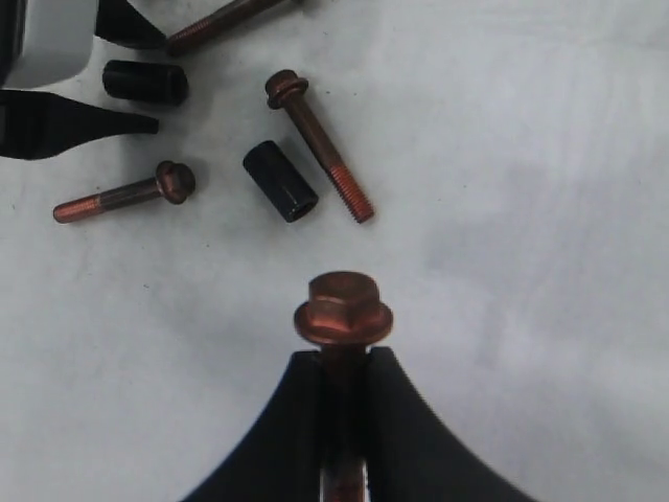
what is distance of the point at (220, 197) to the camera approx. 24.1 cm
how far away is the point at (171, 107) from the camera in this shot approx. 24.6 cm
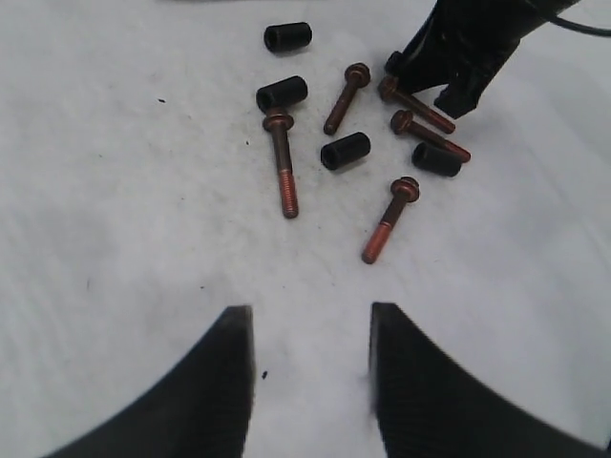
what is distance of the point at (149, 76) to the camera approx. 28.3 cm
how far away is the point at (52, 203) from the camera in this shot approx. 22.1 cm
